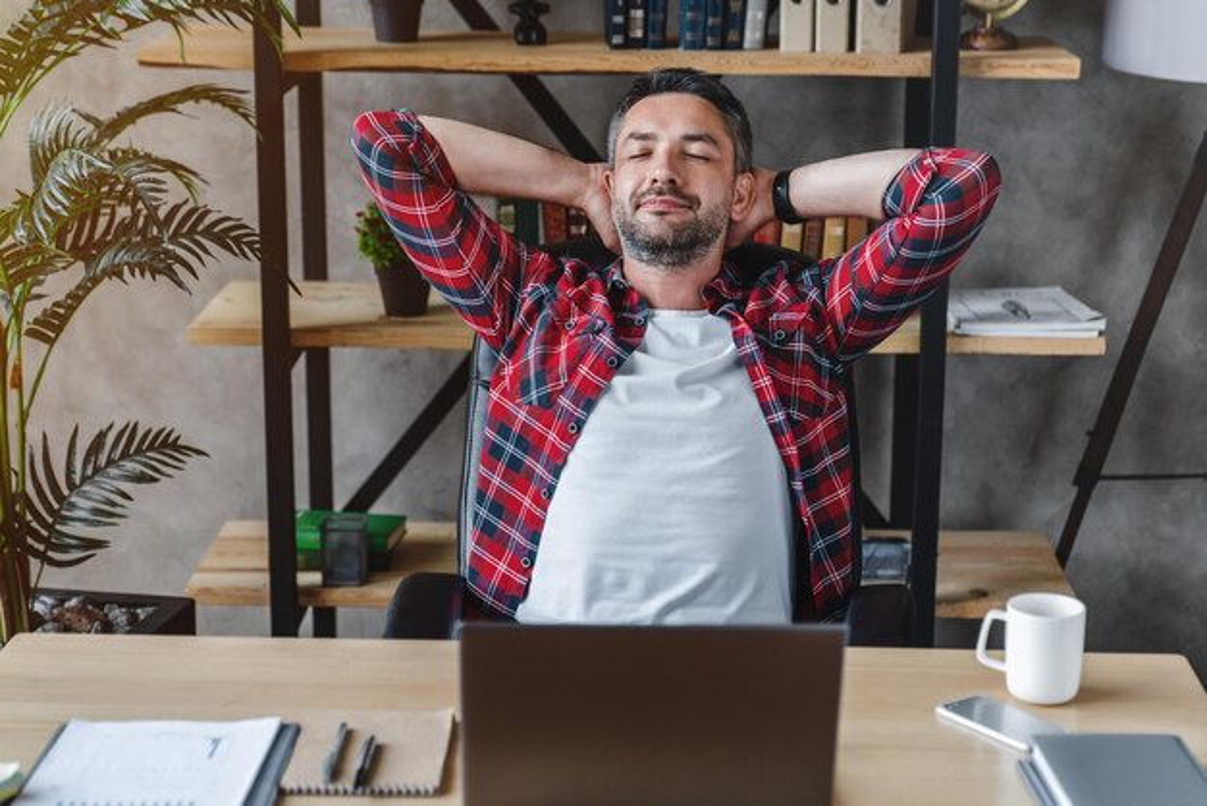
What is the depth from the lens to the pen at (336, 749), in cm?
158.4
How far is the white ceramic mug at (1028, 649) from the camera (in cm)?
170.9
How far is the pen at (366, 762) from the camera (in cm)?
157.6
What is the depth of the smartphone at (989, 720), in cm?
167.5
